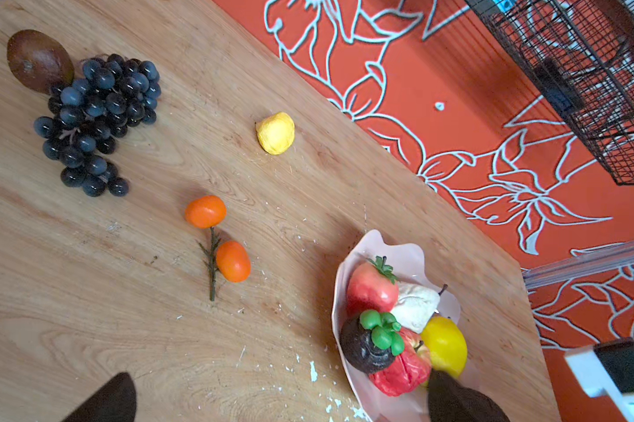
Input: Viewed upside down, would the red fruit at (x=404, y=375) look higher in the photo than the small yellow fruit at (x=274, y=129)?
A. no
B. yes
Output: B
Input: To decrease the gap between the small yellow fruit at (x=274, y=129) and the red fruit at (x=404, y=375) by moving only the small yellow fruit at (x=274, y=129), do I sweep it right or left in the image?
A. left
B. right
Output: B
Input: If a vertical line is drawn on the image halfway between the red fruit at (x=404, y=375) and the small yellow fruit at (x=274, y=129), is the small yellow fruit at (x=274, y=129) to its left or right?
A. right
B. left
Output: B
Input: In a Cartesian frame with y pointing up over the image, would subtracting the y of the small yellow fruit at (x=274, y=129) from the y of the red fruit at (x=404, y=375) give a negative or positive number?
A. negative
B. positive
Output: A
